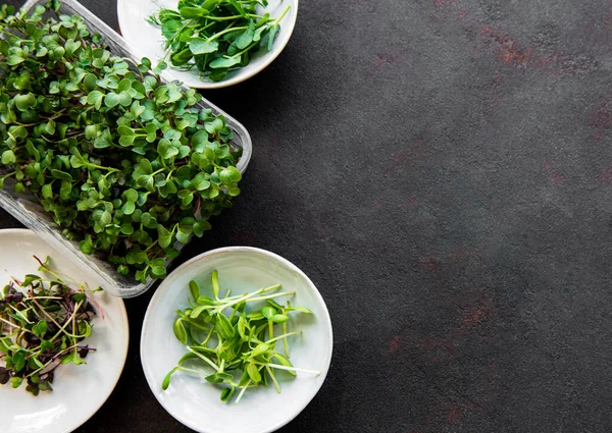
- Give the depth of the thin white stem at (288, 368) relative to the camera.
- around 54.8 centimetres
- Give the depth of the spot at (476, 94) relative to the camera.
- around 60.3 centimetres
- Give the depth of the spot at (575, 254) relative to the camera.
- around 59.5 centimetres
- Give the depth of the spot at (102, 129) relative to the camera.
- around 50.5 centimetres
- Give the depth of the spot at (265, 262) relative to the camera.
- around 56.2 centimetres
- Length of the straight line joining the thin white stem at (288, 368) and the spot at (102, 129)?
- around 18.3 centimetres
